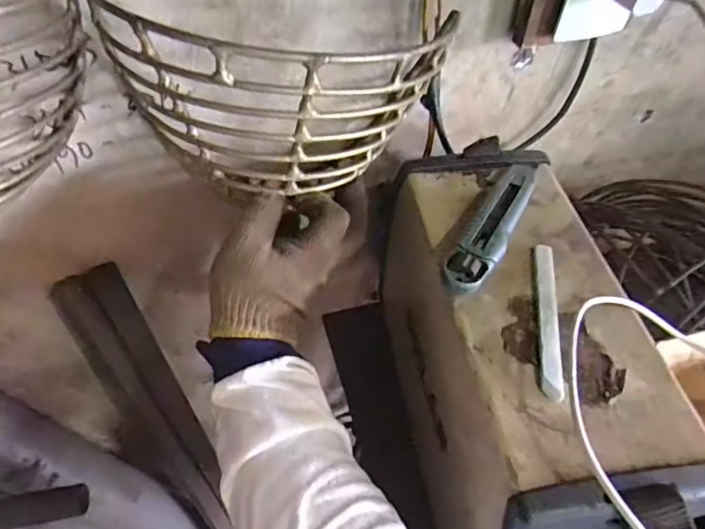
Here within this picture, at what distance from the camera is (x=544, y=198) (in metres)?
0.416

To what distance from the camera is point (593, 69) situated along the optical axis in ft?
1.634

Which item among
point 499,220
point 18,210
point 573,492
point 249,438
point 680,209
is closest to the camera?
point 573,492

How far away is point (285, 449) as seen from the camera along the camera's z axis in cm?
32.6

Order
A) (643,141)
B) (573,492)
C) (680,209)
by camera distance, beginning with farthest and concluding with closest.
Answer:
(643,141), (680,209), (573,492)

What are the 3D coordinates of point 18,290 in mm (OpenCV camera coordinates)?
(-342, 27, 519)

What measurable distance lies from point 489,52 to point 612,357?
0.286 metres

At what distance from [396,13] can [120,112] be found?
236mm

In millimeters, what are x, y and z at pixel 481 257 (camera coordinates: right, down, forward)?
(88, -5, 347)

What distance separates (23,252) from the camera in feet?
1.592

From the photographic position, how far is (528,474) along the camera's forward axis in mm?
281

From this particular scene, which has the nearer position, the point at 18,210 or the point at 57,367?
the point at 18,210

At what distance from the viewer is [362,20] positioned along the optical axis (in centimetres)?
40.6

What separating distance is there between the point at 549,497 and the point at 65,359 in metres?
0.603

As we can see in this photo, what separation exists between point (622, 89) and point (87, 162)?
52.9 cm

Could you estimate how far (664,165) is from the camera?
2.122ft

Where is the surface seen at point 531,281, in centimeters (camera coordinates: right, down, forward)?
(12.8, 1.2, 36.3)

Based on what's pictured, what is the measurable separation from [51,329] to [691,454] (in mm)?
625

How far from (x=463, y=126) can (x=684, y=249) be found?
255 millimetres

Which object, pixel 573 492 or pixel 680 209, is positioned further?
pixel 680 209

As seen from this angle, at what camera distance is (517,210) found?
1.276 feet

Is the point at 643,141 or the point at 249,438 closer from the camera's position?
the point at 249,438

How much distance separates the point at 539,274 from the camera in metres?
0.363
